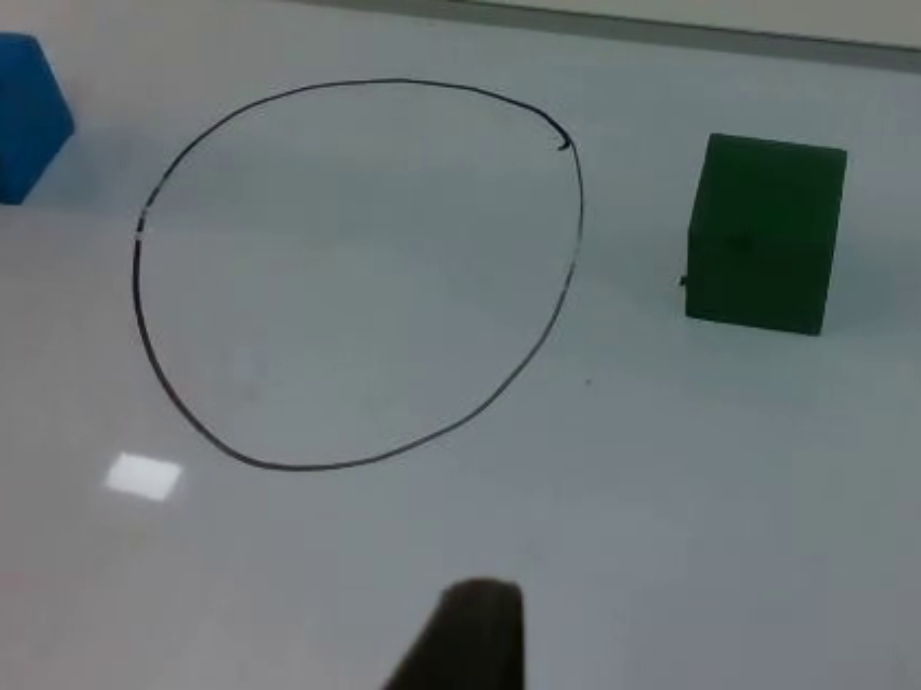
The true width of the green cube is 4.8 centimetres.
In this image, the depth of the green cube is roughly 44.5 centimetres.
